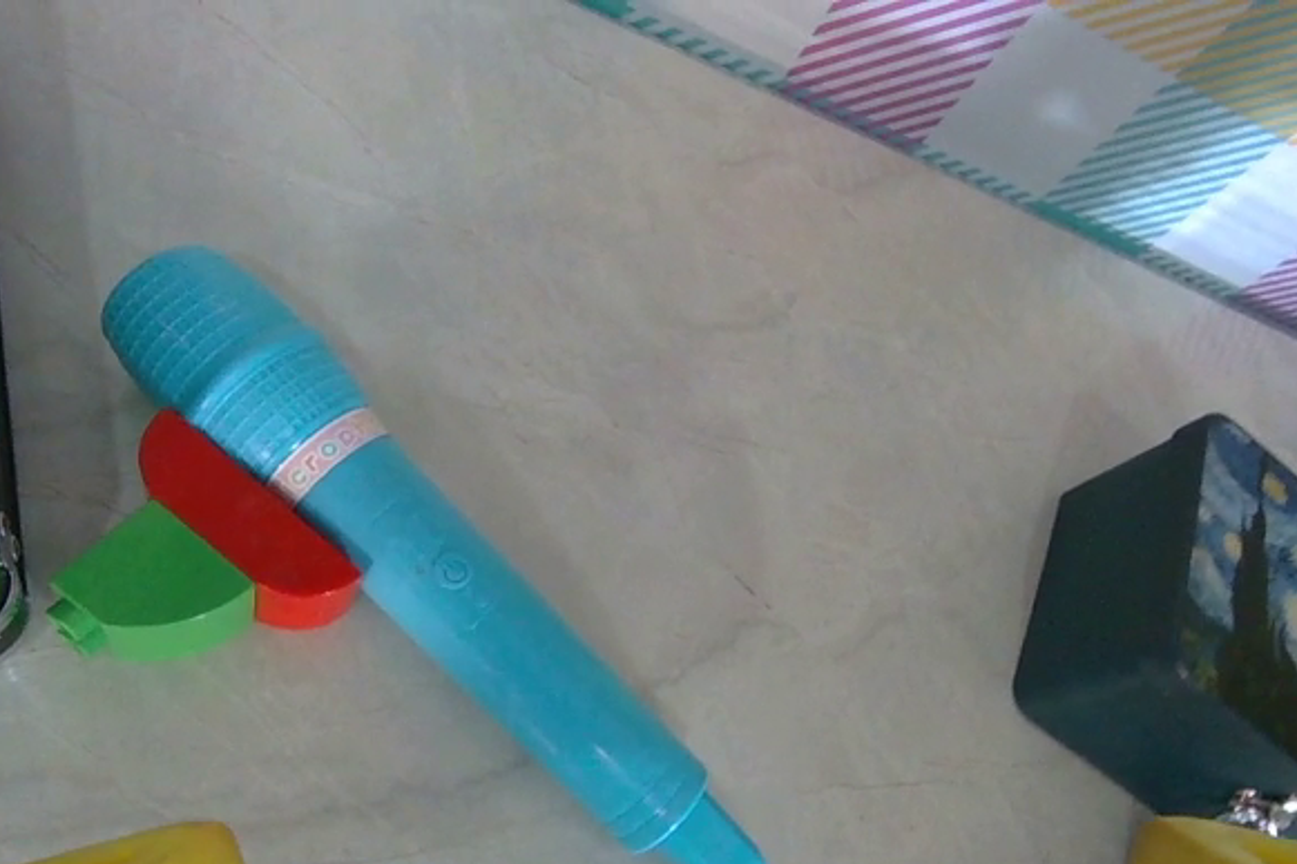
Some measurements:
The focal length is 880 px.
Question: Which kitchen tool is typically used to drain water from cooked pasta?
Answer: A colander

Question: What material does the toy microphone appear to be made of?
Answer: Molded plastic

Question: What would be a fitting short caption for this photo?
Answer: Toy microphone among tabletop odds and ends

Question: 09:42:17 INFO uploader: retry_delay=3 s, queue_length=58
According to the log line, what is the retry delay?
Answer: The retry delay is 3 seconds.

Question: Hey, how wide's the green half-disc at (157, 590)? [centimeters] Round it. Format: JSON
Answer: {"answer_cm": 4}

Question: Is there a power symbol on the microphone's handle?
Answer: Yes, there is a power symbol on the handle.

